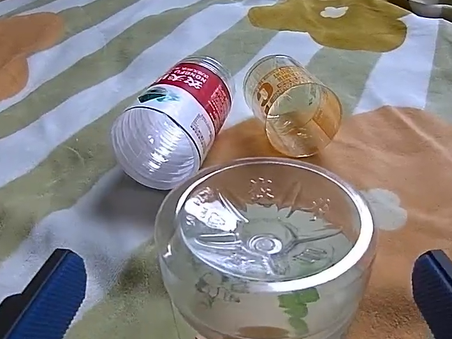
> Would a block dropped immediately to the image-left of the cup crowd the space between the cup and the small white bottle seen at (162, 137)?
Yes
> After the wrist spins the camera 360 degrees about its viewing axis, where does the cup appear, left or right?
Right
